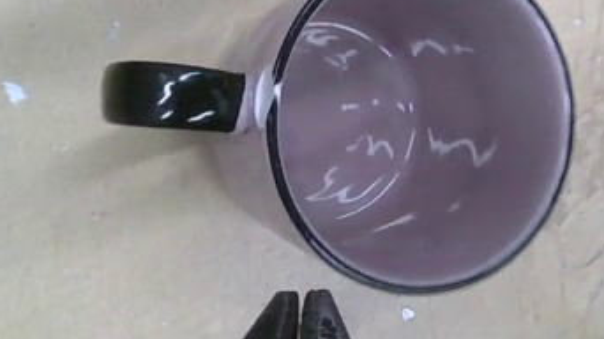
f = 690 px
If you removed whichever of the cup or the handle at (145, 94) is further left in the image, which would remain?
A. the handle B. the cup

B.

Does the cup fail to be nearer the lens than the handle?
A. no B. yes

B.

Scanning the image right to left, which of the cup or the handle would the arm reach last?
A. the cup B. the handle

B.

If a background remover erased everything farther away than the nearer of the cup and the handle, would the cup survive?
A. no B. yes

A.

